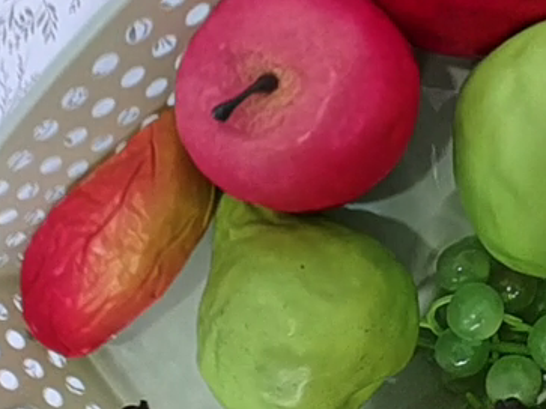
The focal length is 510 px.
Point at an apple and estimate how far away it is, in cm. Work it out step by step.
Location: (297, 89)
Edge pixels: (225, 192), (369, 1)
Apparent size = sqrt((369 - 225)^2 + (192 - 1)^2) = 239 px
Real size: about 6.8 cm
Distance = focal length * real size / apparent size = 510 * 6.8 / 239 = 14.5 cm
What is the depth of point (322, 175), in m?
0.138
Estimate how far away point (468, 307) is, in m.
0.149
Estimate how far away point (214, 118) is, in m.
0.140
